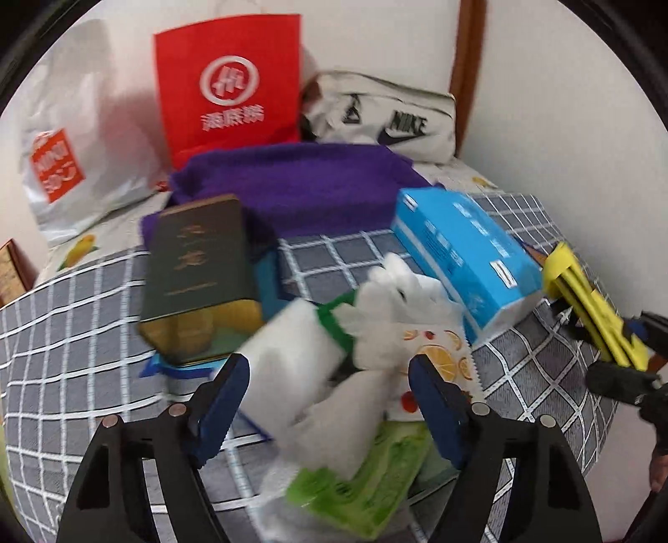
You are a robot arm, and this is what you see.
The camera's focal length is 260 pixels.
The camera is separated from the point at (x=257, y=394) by 123 millimeters.
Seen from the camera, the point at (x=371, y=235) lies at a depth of 272 millimeters.
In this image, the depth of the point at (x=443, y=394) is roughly 78 millimeters.
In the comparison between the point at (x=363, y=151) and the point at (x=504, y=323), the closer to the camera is the point at (x=504, y=323).
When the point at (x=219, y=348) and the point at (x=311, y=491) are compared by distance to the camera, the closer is the point at (x=311, y=491).
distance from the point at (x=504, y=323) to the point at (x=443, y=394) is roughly 145 millimeters
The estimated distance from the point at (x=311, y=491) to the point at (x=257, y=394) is 58 millimeters.
